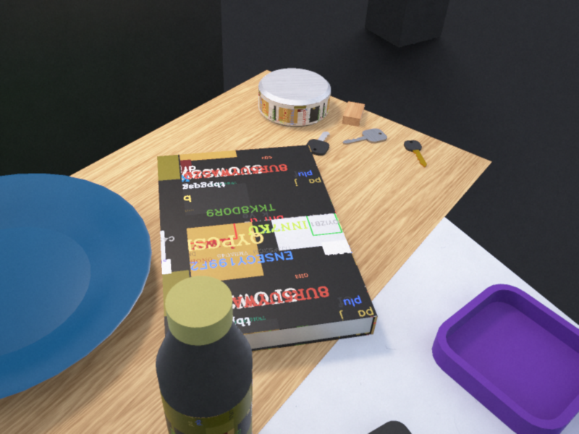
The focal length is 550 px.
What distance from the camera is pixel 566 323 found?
16.33 inches

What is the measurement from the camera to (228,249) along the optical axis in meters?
0.449

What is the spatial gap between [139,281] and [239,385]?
7.04 inches

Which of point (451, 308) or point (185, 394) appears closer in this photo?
point (185, 394)

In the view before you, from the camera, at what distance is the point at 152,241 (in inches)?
19.08

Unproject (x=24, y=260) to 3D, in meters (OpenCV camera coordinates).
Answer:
(-0.220, 0.036, 0.455)

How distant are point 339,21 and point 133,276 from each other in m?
2.229

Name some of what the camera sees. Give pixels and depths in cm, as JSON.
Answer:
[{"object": "key", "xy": [415, 150], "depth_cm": 60.8}, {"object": "tray", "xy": [513, 359], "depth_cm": 40.7}, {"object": "can", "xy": [294, 97], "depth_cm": 61.7}]

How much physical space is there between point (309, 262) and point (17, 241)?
0.251m

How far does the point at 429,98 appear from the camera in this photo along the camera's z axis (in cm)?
194.9

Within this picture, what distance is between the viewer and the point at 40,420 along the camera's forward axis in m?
0.357

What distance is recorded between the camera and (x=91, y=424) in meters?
0.356

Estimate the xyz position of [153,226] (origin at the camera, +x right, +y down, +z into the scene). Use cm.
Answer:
(-12.3, 0.8, 49.9)

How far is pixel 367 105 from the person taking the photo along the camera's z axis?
6.189 ft

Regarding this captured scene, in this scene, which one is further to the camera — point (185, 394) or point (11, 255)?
point (11, 255)

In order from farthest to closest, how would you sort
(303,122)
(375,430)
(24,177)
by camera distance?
(303,122)
(24,177)
(375,430)

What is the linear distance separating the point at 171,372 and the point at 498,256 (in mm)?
1245

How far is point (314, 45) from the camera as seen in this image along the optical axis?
2.233 m
